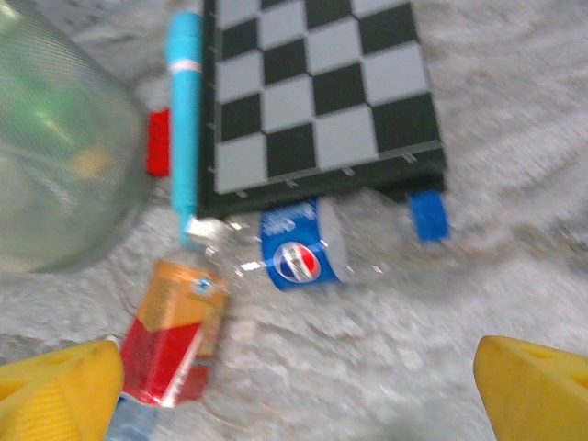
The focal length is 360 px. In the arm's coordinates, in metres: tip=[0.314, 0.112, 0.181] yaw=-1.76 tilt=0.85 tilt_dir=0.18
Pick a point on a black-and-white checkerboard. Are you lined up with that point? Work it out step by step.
Black-and-white checkerboard: pixel (312, 92)
Where the gripper would land if lowered vertically: (392, 350)
Error right in the image ≈ -0.032 m
Error up in the image ≈ 0.180 m
Image right, in the arm's axes = (cos(yaw), sin(yaw)) = (cos(-1.76), sin(-1.76)) = (-0.188, -0.982)
Image up, in the arm's axes = (-sin(yaw), cos(yaw)) = (0.982, -0.188)
Move = error right × image right + error up × image up = -0.032 × (-0.188, -0.982) + 0.180 × (0.982, -0.188) = (0.183, -0.002) m
Goal = tip + move = (0.314, 0.112) + (0.183, -0.002) = (0.497, 0.110) m
Length of the move = √(0.183² + (-0.002)²) = 0.183 m
Lined up (within 0.02 m)? 0.183 ≥ 0.02, so no
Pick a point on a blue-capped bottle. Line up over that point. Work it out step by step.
Blue-capped bottle: pixel (317, 248)
Where the gripper would land if lowered vertically: (392, 350)
Error right in the image ≈ -0.030 m
Error up in the image ≈ 0.058 m
Image right, in the arm's axes = (cos(yaw), sin(yaw)) = (cos(-1.76), sin(-1.76)) = (-0.188, -0.982)
Image up, in the arm's axes = (-sin(yaw), cos(yaw)) = (0.982, -0.188)
Move = error right × image right + error up × image up = -0.030 × (-0.188, -0.982) + 0.058 × (0.982, -0.188) = (0.063, 0.019) m
Goal = tip + move = (0.314, 0.112) + (0.063, 0.019) = (0.377, 0.131) m
Length of the move = √(0.063² + 0.019²) = 0.066 m
Lined up before moving (within 0.02 m)? 0.066 ≥ 0.02, so no
